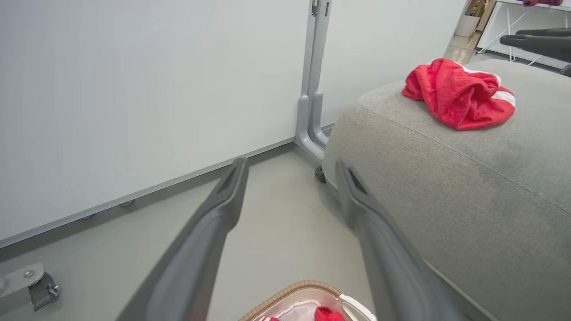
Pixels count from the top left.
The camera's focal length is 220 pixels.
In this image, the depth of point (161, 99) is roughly 0.480 meters.
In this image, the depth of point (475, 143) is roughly 0.349 meters.
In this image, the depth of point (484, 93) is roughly 0.354 meters.
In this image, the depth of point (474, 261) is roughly 0.337 meters.
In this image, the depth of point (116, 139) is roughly 0.466 meters.
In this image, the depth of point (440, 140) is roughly 0.372 meters.
